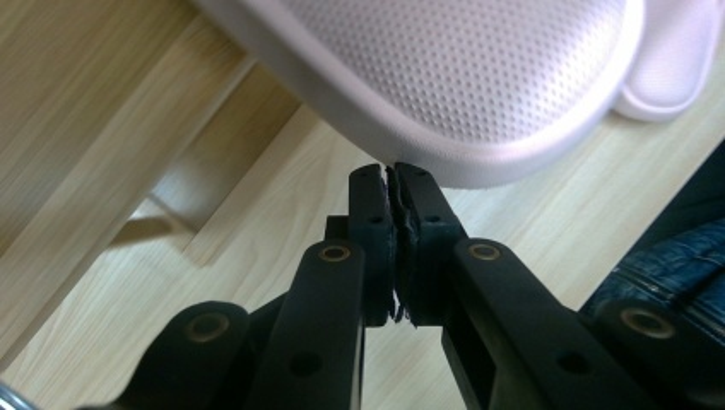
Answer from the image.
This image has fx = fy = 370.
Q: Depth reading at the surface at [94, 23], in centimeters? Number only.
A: 11.4
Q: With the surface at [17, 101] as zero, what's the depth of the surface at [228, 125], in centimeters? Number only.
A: 18.3
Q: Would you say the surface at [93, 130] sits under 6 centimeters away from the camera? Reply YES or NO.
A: NO
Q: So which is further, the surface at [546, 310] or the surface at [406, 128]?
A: surface at [406, 128]
